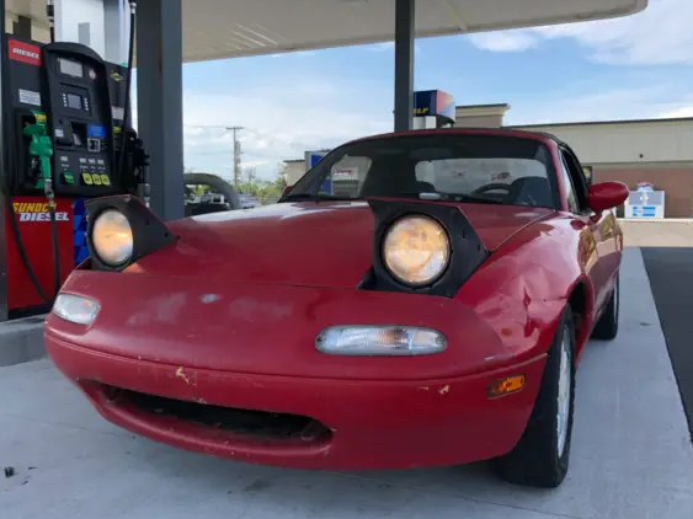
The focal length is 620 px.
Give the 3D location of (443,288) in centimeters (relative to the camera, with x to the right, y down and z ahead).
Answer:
(27, 8, 173)

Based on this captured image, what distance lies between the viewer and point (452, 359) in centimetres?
164

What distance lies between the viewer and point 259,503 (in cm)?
202

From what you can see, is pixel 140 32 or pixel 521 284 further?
pixel 140 32

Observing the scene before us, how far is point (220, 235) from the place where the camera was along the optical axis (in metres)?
2.34

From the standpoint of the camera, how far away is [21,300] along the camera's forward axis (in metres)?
4.14

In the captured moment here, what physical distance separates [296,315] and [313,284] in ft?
0.44

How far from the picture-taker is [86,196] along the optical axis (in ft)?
14.6

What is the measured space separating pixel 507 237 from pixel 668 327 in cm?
346

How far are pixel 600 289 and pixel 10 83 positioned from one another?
3.68 m

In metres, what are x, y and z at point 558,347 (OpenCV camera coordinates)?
(0.67, 0.28, 1.98)

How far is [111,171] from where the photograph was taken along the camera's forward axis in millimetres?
4658

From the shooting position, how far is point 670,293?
6.55 m

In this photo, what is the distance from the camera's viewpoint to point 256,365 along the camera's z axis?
1677 mm

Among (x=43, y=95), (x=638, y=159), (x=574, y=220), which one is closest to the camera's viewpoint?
(x=574, y=220)

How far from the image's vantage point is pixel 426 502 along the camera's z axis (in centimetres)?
204

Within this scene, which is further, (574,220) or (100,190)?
(100,190)

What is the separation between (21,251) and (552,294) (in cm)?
342

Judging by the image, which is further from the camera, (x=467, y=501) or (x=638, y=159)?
(x=638, y=159)

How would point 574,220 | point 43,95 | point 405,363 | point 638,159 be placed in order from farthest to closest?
point 638,159, point 43,95, point 574,220, point 405,363

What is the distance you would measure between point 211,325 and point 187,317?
9cm

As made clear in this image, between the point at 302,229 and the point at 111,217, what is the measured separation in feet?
2.22

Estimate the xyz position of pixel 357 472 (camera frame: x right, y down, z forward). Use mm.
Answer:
(40, 762, 2237)
